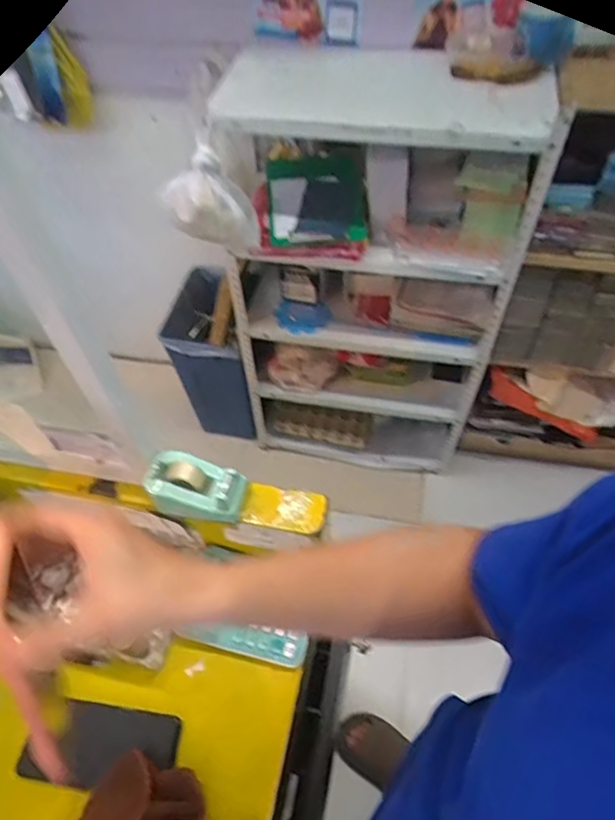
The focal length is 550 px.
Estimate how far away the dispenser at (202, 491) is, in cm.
58.7
